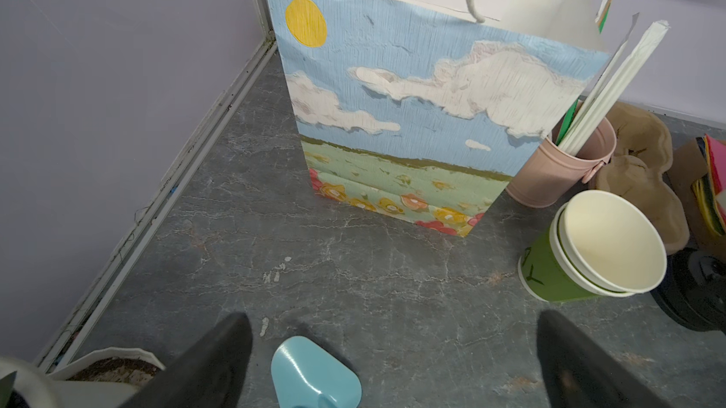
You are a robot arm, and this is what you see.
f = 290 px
How much do the fingers need to go left or right to get in line with the bag @ (416,112)? Answer: Right: 2.5 cm
image from the wrist: is it up or down to get on the bag @ (416,112) Answer: Up
how far do I still have to push forward to be even with the bag @ (416,112) Answer: About 15.9 cm
